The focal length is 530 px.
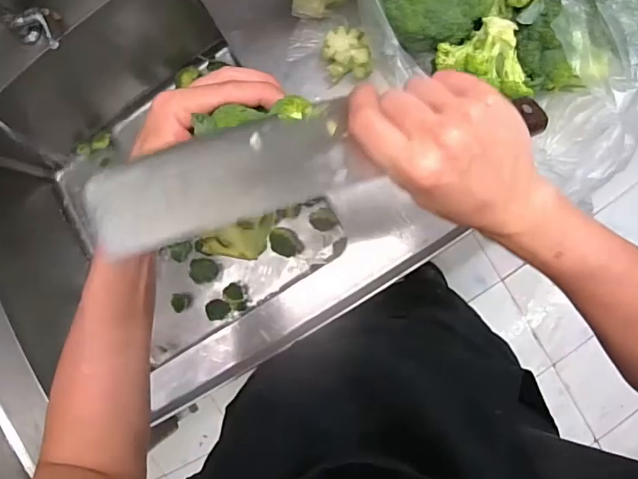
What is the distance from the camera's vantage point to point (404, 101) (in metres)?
0.32

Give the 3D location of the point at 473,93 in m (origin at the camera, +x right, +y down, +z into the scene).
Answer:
(0.097, -0.092, 0.315)

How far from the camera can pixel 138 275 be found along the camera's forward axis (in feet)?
1.23

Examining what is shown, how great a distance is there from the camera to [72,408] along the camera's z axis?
0.37 meters

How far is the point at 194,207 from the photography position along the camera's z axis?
271 mm

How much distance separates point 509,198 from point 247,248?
17.7cm

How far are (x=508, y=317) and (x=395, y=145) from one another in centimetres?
127.8

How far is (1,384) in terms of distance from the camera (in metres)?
0.70

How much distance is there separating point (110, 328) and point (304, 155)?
0.20m

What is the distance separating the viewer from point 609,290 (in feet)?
1.09

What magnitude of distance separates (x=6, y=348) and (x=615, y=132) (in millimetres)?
856

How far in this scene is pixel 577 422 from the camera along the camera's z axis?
136.8cm

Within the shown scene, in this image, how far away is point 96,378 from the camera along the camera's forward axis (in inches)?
14.51

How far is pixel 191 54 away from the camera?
1028 mm

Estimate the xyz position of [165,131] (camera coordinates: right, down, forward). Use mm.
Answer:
(-102, -70, 335)

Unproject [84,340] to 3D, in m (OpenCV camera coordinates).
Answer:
(-0.177, 0.078, 0.369)
